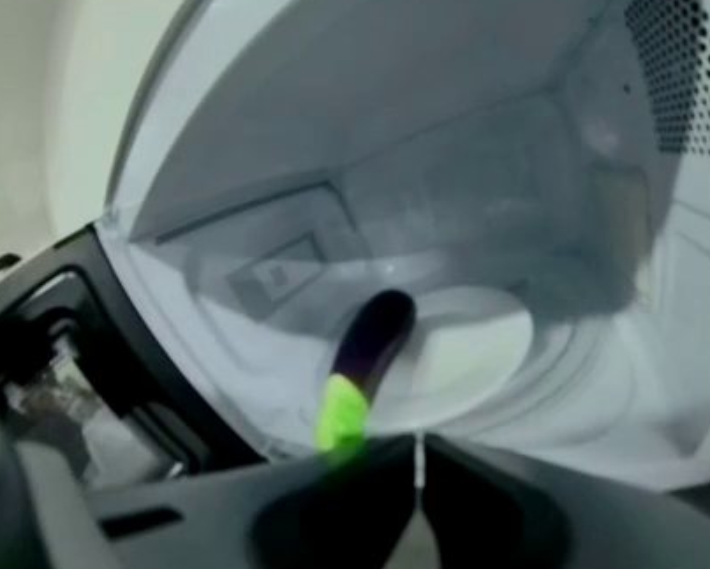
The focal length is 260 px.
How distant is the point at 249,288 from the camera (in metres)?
0.25

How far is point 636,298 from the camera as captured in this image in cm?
9.8

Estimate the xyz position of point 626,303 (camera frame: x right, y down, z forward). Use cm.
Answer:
(17.1, 0.9, 11.4)

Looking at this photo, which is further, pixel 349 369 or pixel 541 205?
pixel 541 205

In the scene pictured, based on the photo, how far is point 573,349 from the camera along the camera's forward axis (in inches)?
4.63

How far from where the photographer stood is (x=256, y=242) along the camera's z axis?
0.27 m

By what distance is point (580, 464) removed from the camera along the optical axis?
7.0 cm

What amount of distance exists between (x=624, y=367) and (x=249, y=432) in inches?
10.70

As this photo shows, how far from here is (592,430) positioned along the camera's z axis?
76 millimetres

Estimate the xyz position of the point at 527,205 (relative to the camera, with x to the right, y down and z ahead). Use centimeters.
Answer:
(18.2, -9.1, 24.3)

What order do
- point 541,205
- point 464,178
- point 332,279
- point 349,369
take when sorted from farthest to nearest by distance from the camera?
point 332,279 → point 464,178 → point 541,205 → point 349,369

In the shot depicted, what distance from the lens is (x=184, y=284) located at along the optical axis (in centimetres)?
19.0

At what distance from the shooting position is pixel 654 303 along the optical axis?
7.8 centimetres

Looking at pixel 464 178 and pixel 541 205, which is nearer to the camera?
pixel 541 205

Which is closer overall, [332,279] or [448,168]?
[448,168]

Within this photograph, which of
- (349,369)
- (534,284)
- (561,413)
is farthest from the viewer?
(534,284)

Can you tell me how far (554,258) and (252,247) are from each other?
305mm

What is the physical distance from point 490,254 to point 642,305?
206 millimetres

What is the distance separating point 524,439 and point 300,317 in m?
0.24

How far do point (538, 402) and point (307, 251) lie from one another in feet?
0.94

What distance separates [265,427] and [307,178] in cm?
25.2

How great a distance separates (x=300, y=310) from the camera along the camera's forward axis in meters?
0.30

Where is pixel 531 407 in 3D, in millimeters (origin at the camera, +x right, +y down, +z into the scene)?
(86, 62, 104)
